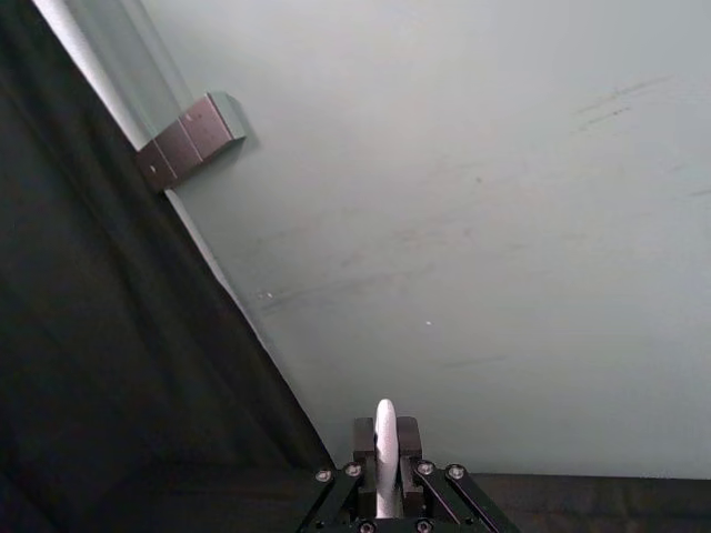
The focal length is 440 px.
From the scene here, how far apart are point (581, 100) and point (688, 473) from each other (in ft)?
2.036

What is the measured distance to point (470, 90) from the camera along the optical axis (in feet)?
1.940

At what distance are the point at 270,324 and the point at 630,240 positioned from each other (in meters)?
0.710

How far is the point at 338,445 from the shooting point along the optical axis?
3.527 feet

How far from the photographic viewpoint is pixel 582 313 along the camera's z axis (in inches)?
26.02

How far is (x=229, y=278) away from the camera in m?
0.978

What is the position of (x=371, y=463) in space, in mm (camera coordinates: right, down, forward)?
(5, 61, 135)

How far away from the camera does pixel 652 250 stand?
0.581 m

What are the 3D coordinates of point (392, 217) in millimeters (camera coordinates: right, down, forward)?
(63, -84, 730)

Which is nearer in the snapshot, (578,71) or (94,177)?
(578,71)

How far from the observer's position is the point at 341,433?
1.048 m

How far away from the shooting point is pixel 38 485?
2.555 ft

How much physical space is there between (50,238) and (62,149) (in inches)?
6.82

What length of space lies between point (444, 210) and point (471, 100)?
16.6 cm

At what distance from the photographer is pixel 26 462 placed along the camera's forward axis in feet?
2.519

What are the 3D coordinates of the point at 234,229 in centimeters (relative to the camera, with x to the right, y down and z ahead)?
(-24.7, -7.8, 90.3)

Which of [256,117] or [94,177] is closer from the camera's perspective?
[256,117]

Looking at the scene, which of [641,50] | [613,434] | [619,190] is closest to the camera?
[641,50]

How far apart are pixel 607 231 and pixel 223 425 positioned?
86.3 centimetres

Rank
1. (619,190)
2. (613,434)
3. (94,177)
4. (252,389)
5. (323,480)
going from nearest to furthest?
1. (323,480)
2. (619,190)
3. (613,434)
4. (94,177)
5. (252,389)

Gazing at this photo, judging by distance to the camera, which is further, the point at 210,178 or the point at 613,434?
the point at 210,178

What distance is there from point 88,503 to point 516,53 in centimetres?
105.8

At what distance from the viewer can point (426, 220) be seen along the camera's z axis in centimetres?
70.6
